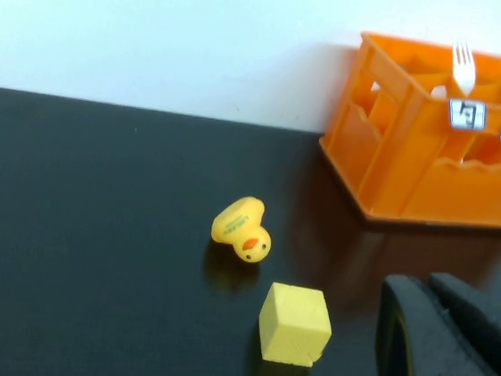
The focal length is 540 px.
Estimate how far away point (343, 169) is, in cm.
58.5
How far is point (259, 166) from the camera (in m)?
0.576
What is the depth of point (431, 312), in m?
0.092
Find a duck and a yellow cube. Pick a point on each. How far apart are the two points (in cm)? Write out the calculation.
Duck: pixel (236, 227), depth ≈ 42.4 cm
Yellow cube: pixel (293, 316), depth ≈ 35.4 cm
Difference across the image ≈ 6.2 cm
Depth difference = 42.4 − 35.4 = 7.0 cm
Total distance = √(difference across the image² + depth difference²) = √(6.2² + 7.0²) = 9.4 cm
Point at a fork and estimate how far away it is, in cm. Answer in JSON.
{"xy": [464, 64], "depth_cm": 55.5}
